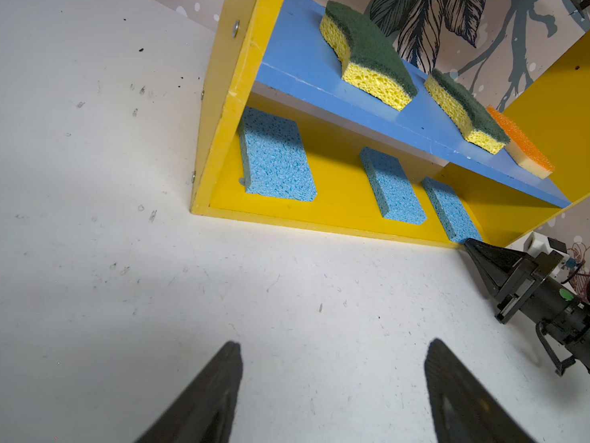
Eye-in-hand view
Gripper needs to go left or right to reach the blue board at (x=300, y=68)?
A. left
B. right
A

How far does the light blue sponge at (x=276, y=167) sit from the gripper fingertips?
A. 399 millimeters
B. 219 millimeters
B

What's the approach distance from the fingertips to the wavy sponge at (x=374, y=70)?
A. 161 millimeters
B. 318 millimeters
A

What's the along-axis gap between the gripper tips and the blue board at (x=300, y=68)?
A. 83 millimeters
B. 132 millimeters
B

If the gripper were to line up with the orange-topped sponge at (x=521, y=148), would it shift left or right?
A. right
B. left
A

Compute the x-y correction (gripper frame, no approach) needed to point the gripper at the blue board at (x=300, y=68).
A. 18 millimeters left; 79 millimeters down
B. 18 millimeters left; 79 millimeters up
B

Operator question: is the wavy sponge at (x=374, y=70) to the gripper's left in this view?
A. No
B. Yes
A

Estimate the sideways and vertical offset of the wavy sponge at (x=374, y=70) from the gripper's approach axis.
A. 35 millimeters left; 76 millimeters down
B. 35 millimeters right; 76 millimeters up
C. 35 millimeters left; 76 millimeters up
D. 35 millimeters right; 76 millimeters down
B

